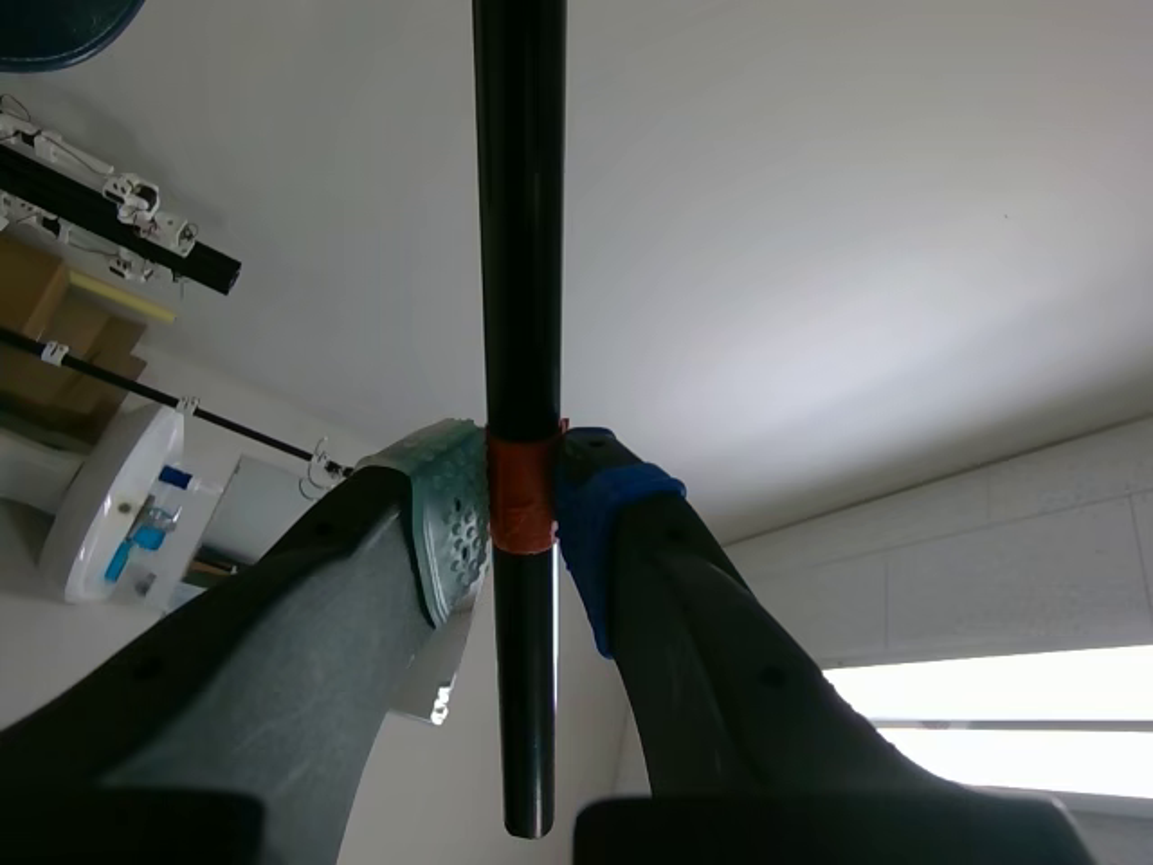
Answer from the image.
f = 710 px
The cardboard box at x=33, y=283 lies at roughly 1794 mm from the camera.
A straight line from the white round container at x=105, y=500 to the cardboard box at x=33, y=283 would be 627 mm long.
